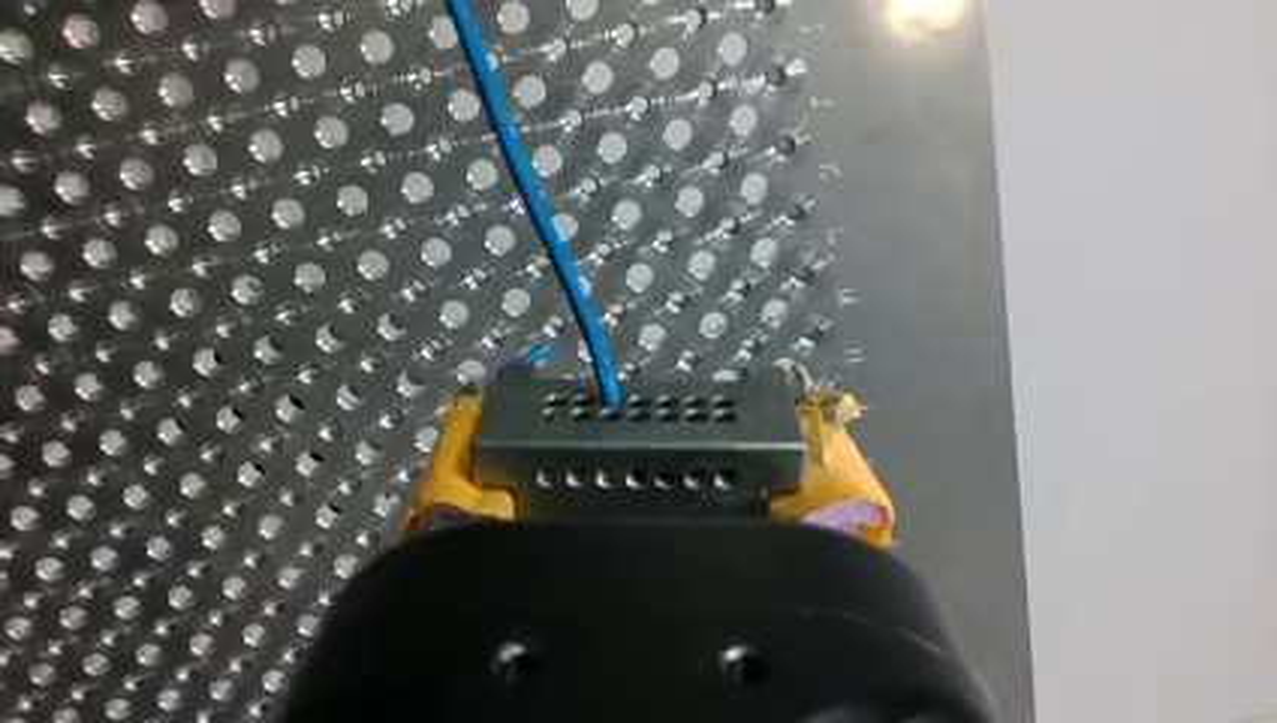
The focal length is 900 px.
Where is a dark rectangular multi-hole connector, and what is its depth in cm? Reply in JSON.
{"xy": [688, 453], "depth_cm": 11.6}
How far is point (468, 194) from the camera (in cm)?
27.5
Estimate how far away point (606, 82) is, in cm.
26.4
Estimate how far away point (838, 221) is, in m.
0.28
